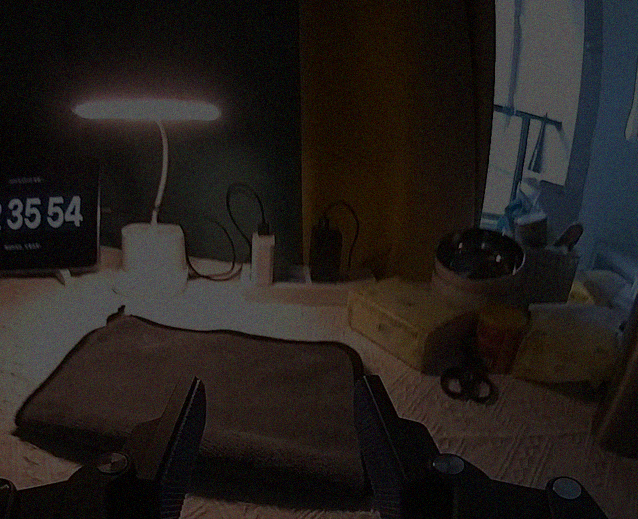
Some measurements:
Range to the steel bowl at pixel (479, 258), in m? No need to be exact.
0.51 m

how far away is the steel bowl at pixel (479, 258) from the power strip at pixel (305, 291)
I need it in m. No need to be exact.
0.23 m

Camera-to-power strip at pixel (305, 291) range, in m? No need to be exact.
0.54 m

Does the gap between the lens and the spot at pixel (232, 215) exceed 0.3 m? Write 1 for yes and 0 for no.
1

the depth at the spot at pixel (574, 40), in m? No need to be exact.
1.71 m

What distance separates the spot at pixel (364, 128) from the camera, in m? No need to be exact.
0.53 m

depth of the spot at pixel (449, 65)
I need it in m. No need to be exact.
0.47 m

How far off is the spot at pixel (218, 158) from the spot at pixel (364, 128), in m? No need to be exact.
0.20 m

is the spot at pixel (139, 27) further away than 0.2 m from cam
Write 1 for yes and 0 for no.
1

